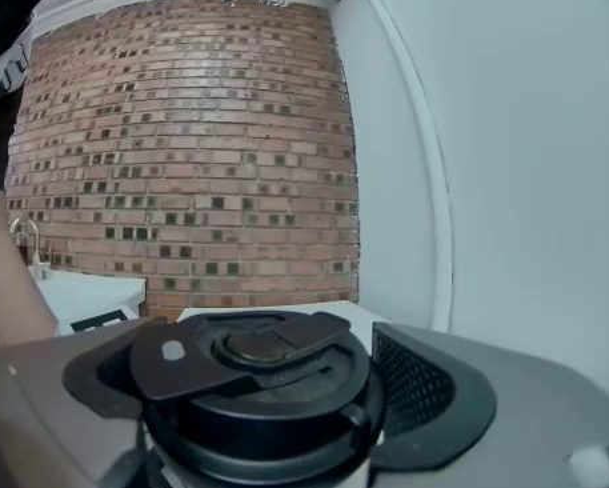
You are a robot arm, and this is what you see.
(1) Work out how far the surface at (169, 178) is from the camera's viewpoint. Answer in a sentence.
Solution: I'd say 61.1 cm.
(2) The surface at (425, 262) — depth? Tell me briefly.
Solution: 53.4 cm or so.
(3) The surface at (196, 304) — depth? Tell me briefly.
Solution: Estimated at 65.5 cm.
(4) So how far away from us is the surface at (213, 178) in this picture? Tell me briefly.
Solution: Around 66.3 cm.
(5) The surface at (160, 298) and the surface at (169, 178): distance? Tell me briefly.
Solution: Straight line: 45.2 cm.
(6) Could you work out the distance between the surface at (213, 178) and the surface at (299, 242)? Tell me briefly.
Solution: Roughly 40.2 cm.
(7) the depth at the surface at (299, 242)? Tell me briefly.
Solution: 76.6 cm or so.
